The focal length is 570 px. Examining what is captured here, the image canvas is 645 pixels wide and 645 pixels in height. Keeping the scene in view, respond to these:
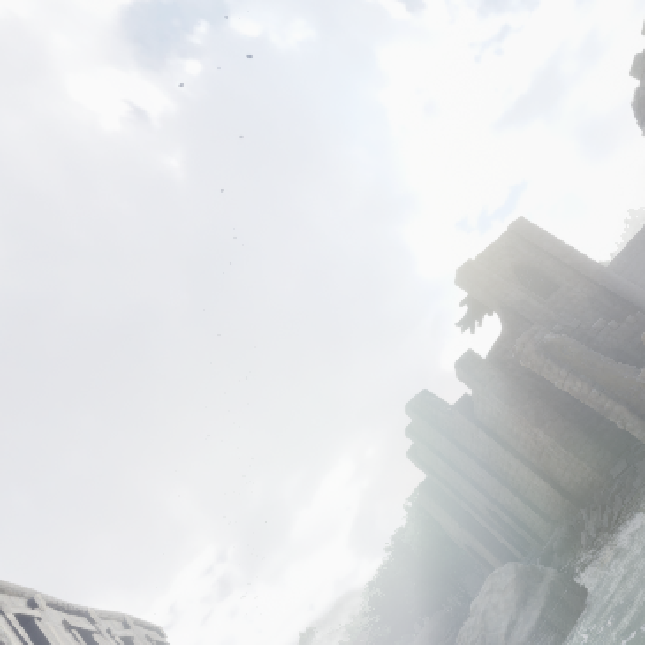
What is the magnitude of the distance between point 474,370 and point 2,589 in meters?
21.7

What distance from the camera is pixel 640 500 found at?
20955 mm

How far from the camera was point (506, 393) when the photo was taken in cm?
2711

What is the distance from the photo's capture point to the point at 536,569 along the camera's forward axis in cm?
2388

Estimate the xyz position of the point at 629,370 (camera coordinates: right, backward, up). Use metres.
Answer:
(11.78, -20.12, -1.83)

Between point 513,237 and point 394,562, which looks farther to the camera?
point 394,562

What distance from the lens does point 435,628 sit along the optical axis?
67933mm

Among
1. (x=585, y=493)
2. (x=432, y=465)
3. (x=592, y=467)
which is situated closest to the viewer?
(x=592, y=467)

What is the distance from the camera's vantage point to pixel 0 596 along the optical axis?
11671mm

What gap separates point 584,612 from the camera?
2033cm

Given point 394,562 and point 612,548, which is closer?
point 612,548

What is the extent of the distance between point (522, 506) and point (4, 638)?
3051 cm

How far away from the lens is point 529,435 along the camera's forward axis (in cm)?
2798

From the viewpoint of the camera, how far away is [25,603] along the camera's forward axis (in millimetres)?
12284

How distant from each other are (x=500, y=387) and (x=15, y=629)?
22.0m

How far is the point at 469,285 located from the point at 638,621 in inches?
813

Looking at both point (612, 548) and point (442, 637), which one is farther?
point (442, 637)

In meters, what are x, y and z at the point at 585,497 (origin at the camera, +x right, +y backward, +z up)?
(13.76, -27.61, -9.09)

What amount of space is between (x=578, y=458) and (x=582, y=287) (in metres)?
10.3

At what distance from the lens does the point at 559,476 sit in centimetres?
2836

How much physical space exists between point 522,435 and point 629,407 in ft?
27.8

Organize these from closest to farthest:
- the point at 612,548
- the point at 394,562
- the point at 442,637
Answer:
1. the point at 612,548
2. the point at 394,562
3. the point at 442,637

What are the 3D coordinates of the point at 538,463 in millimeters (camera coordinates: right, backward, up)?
(11902, -29399, -7730)
